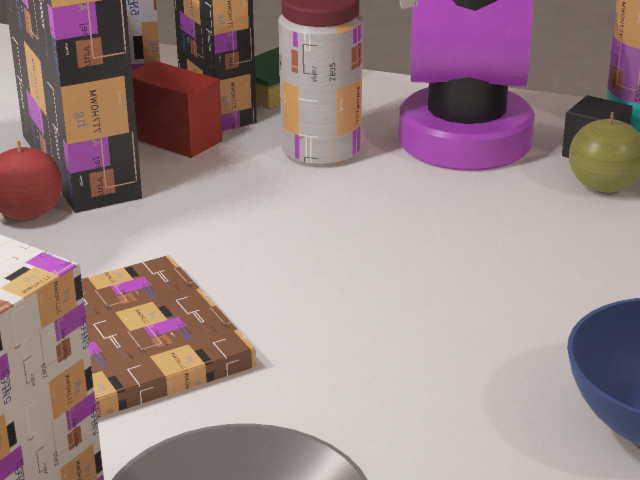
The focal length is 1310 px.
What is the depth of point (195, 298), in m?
0.94
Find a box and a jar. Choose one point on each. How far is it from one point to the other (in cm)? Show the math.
Box: pixel (177, 108), depth ≈ 116.0 cm
Jar: pixel (320, 80), depth ≈ 111.4 cm
Difference in the image plane ≈ 12.8 cm
Depth difference = 116.0 − 111.4 = 4.6 cm
Straight-line distance = √(difference in the image plane² + depth difference²) = √(12.8² + 4.6²) = 13.6 cm
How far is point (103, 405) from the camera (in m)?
0.85
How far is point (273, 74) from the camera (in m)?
1.27
